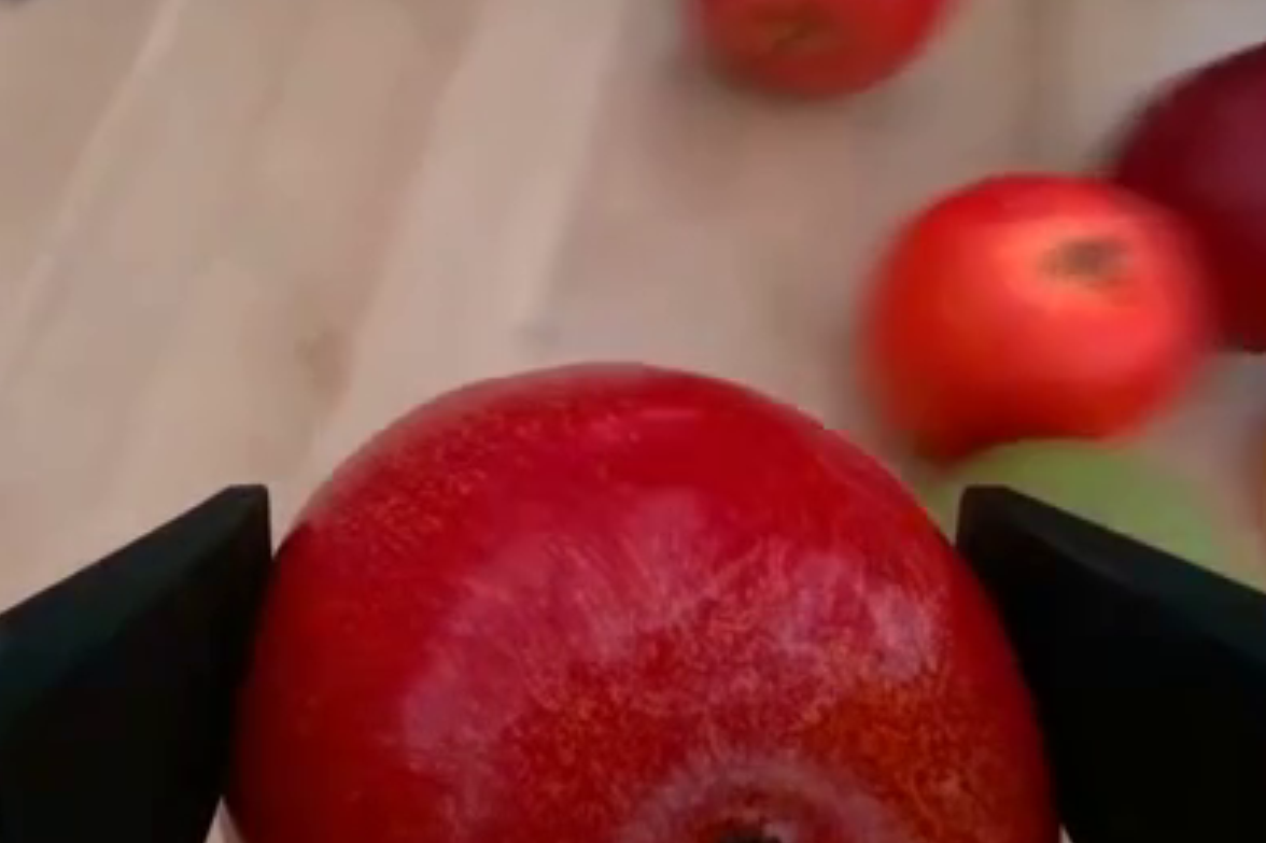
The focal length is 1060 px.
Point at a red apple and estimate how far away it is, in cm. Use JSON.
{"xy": [644, 650], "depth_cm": 7.5}
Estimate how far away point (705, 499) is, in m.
0.08
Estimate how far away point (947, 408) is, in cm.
24.1
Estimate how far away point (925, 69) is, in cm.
32.7
